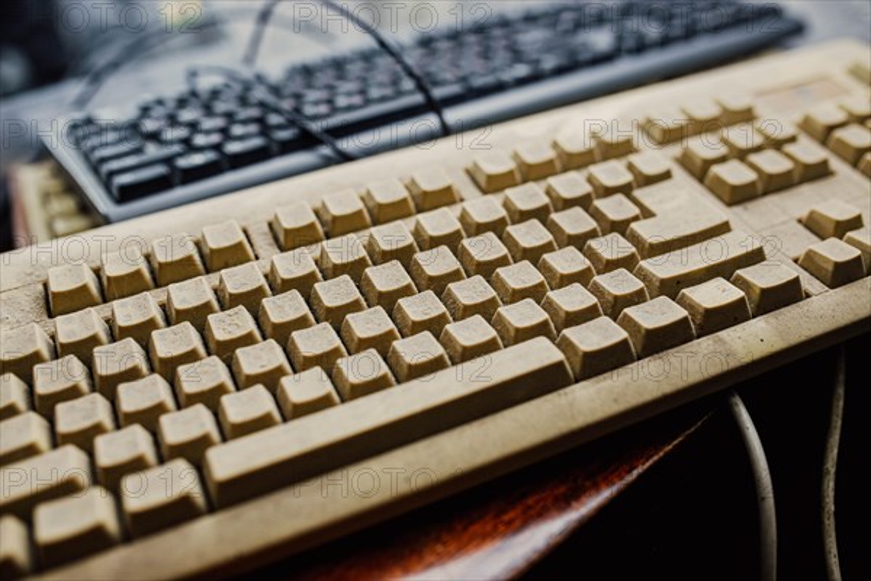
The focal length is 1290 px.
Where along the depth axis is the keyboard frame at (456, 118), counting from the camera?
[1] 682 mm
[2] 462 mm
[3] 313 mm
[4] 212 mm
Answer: [1] 682 mm
